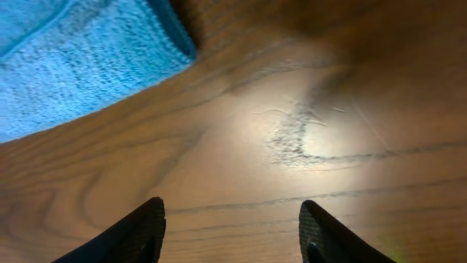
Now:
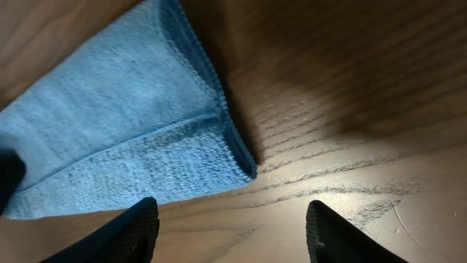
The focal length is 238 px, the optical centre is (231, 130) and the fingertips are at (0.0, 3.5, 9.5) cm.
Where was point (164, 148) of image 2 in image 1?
[83, 31]
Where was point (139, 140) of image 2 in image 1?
[53, 29]
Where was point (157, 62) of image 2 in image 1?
out of view
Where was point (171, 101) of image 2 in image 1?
out of view
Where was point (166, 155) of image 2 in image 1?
[86, 39]
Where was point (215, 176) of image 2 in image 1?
[142, 54]
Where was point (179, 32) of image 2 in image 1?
out of view
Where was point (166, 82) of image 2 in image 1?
out of view
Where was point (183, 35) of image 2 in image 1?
out of view
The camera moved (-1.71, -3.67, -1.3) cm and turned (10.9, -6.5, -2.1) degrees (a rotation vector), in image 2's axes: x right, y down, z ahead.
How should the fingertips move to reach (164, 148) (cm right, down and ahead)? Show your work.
Match in image 1: (83, 31)
Lens distortion: small
With the camera's turn undone = (83, 31) rotated by (-10.9, 6.5, 2.1) degrees = (128, 81)
Parallax in y = 81 − 148 = -67 px
Pixels from centre = 81 − 130 = -49 px
Depth = (focal length × move down − pixels from centre × move ahead) ÷ parallax = (238 × (-3.67) − (-49) × (-1.3)) ÷ (-67) = (-873.46 − 63.7) ÷ (-67) = -937.16 ÷ (-67) = 14.0 cm
Right of the camera = (x − centre x) × depth ÷ focal length = (164 − 231) × 14.0 ÷ 238 = -3.9 cm
Down from the camera = (y − centre y) × depth ÷ focal length = (148 − 130) × 14.0 ÷ 238 = 1.1 cm
Offset = (right, down, depth) − fingertips = (-3.9, 1.1, 14.0) − (0.0, 3.5, 9.5) = (-3.9, -2.4, 4.5) cm
Is that point where the fingertips would close? no
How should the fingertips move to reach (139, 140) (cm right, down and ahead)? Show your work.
Match in image 1: (53, 29)
Lens distortion: small
With the camera's turn undone = (53, 29) rotated by (-10.9, 6.5, 2.1) degrees = (103, 79)
Parallax in y = 79 − 140 = -61 px
Pixels from centre = 79 − 130 = -51 px
Depth = (focal length × move down − pixels from centre × move ahead) ÷ parallax = (238 × (-3.67) − (-51) × (-1.3)) ÷ (-61) = (-873.46 − 66.3) ÷ (-61) = -939.76 ÷ (-61) = 15.4 cm
Right of the camera = (x − centre x) × depth ÷ focal length = (139 − 231) × 15.4 ÷ 238 = -6.0 cm
Down from the camera = (y − centre y) × depth ÷ focal length = (140 − 130) × 15.4 ÷ 238 = 0.6 cm
Offset = (right, down, depth) − fingertips = (-6.0, 0.6, 15.4) − (0.0, 3.5, 9.5) = (-6.0, -2.9, 5.9) cm
Is that point where the fingertips would close? no
